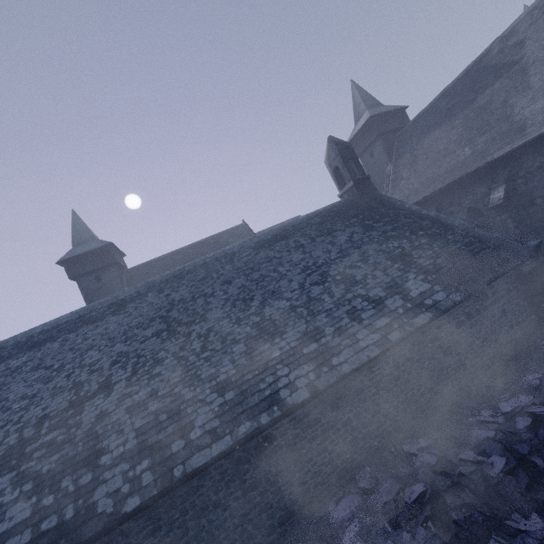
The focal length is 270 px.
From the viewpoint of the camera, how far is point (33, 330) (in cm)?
1199

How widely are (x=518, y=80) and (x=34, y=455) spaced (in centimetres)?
2514

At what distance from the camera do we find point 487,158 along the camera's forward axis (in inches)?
570

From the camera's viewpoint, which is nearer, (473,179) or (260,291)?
(260,291)

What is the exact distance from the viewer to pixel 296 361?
28.9 ft

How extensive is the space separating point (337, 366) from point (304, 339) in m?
1.44

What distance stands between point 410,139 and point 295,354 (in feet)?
68.7

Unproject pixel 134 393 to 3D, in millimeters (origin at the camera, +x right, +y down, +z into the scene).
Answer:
(-4420, 3927, 8758)

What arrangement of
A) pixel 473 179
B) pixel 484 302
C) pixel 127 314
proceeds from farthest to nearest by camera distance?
1. pixel 473 179
2. pixel 127 314
3. pixel 484 302

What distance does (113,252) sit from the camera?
23.5 meters

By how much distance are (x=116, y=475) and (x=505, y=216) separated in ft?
63.6

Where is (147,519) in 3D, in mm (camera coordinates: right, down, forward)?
(-3022, 6014, 6602)

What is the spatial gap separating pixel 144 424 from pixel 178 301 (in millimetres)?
5243

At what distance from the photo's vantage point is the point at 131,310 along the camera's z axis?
12.2 meters

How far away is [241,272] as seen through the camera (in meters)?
12.9

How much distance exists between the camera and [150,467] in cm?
707

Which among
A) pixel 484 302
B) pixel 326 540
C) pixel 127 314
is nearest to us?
pixel 326 540

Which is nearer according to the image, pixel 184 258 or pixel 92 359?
pixel 92 359

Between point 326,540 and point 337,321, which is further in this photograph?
point 337,321

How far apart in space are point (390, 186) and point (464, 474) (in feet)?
70.0

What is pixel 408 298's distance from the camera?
10117 mm

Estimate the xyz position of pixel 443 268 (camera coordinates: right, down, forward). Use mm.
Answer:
(6971, -156, 11070)

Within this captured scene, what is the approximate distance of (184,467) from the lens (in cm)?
693
